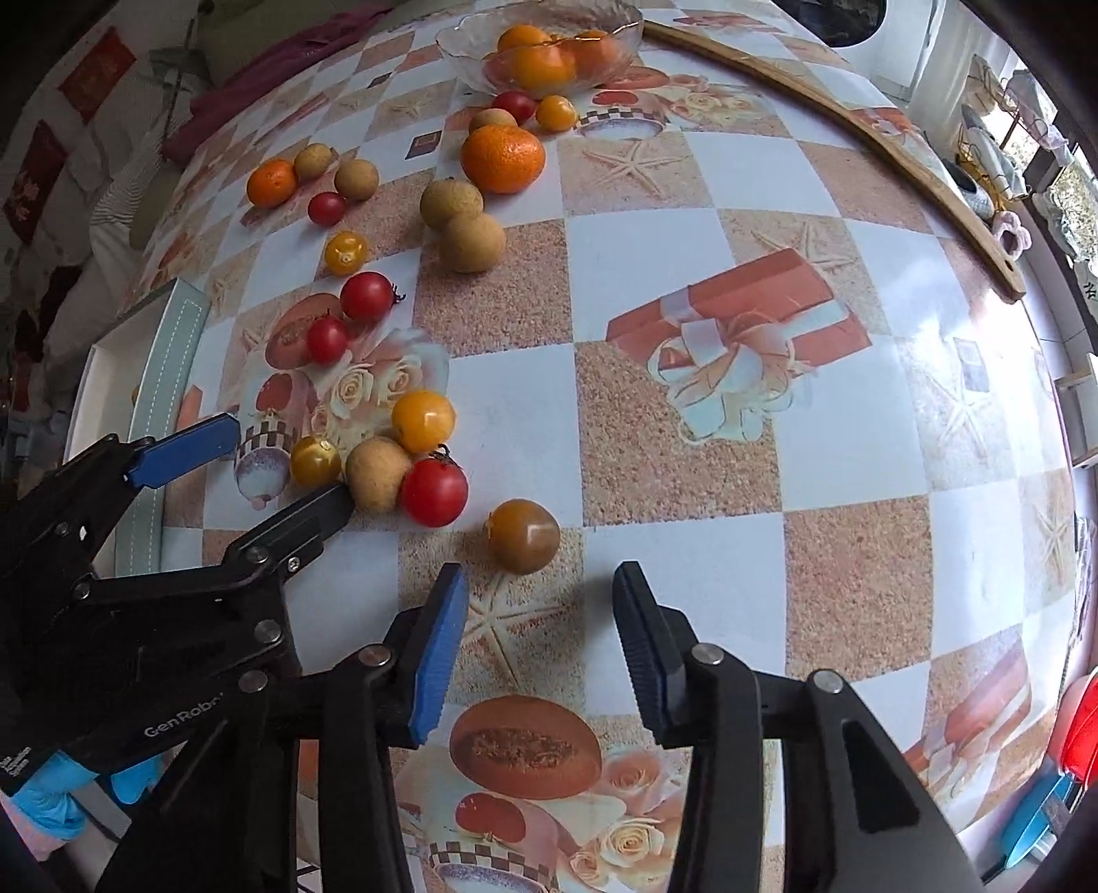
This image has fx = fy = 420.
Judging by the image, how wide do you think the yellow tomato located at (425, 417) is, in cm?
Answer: 2.1cm
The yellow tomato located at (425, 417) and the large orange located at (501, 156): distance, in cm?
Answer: 11.6cm
